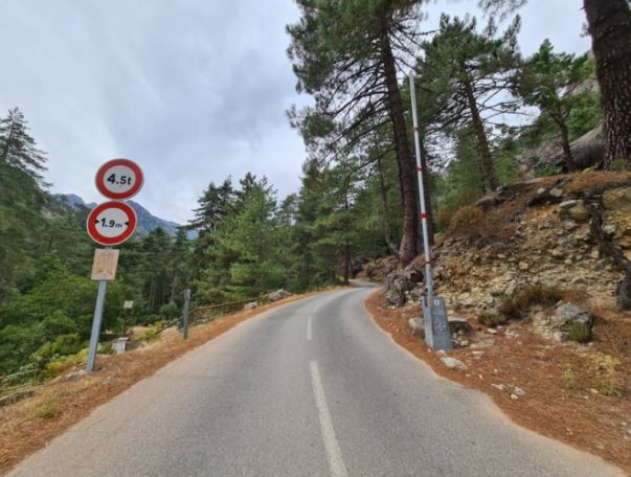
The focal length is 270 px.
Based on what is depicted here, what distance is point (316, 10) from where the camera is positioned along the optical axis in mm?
9164

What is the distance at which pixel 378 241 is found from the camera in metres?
33.8

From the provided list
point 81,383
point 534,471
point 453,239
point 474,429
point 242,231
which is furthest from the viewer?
point 242,231

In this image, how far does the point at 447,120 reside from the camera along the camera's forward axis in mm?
13062

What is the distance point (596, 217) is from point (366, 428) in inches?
248

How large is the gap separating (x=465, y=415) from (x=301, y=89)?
11522mm

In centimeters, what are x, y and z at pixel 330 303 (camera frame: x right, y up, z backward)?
(74, -329, -1344)

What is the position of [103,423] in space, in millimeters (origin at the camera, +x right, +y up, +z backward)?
(-2275, -1978, -2857)

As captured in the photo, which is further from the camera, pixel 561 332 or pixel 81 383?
pixel 561 332

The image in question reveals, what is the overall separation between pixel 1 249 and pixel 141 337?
793cm

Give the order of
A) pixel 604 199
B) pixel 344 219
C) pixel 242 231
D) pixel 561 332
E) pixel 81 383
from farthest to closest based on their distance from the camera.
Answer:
pixel 344 219
pixel 242 231
pixel 604 199
pixel 561 332
pixel 81 383

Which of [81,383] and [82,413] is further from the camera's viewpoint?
[81,383]

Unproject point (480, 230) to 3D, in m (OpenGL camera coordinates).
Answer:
(4.85, 0.23, -7.82)

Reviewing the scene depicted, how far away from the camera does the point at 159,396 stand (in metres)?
3.53

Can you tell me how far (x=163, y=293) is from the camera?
167 feet

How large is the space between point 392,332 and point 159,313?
41.7 meters

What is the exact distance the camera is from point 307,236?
115 feet

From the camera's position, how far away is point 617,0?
19.6 feet

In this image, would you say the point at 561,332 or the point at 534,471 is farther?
the point at 561,332

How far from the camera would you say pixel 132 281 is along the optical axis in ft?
116

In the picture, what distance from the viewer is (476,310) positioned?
6.28 metres

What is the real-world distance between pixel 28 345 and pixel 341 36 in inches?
877

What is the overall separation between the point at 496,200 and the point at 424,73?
5186mm
